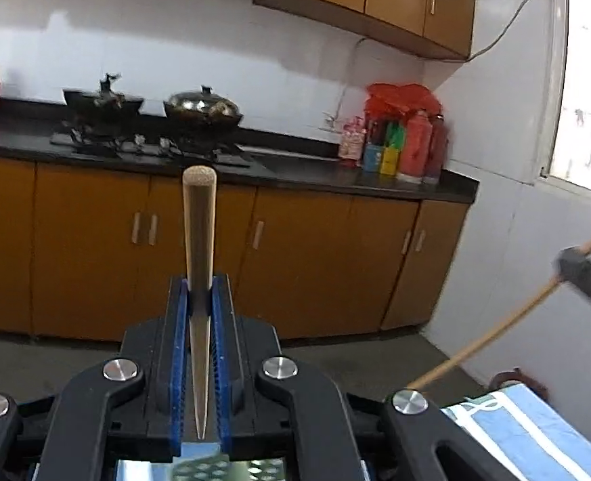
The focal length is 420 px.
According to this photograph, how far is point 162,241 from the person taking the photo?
1.37 meters

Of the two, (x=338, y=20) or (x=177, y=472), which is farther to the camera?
(x=338, y=20)

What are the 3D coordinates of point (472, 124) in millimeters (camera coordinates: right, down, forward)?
(952, -554, 1992)

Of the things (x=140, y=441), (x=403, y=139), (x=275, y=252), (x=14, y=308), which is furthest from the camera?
(x=403, y=139)

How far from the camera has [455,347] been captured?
2032 mm

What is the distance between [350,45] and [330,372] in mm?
1594

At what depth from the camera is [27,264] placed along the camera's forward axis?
46.82 inches

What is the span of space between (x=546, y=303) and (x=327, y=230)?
1.06 m

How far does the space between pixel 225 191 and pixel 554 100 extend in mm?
1560

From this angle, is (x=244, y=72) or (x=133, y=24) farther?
(x=244, y=72)

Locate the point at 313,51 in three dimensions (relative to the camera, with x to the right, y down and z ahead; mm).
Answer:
(121, -930, 1942)

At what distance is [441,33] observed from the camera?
1.82 m

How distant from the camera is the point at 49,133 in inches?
50.70

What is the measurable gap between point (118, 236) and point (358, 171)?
1160mm

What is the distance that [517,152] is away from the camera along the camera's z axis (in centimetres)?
176.0

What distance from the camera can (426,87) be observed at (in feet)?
7.45

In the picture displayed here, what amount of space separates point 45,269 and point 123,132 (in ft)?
1.92

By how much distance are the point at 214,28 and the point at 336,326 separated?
1460 millimetres

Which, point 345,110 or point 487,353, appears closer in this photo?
point 487,353

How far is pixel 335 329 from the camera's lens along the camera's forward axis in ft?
6.24

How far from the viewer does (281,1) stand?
5.320 ft

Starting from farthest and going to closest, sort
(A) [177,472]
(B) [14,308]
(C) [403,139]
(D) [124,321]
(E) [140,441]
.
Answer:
(C) [403,139] → (D) [124,321] → (B) [14,308] → (A) [177,472] → (E) [140,441]

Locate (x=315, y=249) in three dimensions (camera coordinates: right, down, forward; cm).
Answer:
(8.1, 3.7, 166.6)
